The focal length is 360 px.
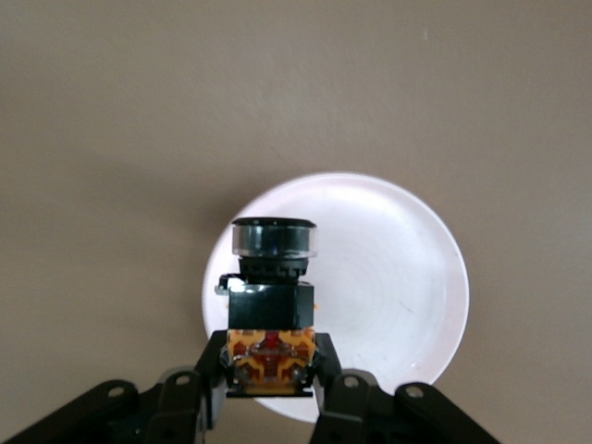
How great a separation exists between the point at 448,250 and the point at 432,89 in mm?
110

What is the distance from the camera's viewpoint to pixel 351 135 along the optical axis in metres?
0.246

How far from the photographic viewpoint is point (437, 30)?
0.767 feet

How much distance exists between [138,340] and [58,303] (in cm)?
6.6

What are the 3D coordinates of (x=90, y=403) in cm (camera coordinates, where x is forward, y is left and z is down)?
(10.5, 6.1, 5.3)

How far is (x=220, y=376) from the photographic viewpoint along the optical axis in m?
0.138

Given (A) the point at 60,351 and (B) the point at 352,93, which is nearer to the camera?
(B) the point at 352,93

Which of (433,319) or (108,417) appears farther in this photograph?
(433,319)

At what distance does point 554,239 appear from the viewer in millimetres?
257

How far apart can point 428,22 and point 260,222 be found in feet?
0.640

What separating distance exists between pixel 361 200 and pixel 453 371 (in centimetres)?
15.5

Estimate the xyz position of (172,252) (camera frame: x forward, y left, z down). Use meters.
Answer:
(0.261, 0.092, 0.022)

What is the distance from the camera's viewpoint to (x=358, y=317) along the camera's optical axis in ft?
0.868

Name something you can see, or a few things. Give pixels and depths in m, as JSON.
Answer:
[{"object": "plate", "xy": [393, 288], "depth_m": 0.260}, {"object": "orange switch", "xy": [272, 305], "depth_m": 0.130}]

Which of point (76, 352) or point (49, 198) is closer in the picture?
point (49, 198)

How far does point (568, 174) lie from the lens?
0.249 metres

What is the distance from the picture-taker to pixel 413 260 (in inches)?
10.02

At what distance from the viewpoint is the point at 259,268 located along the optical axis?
0.433 feet
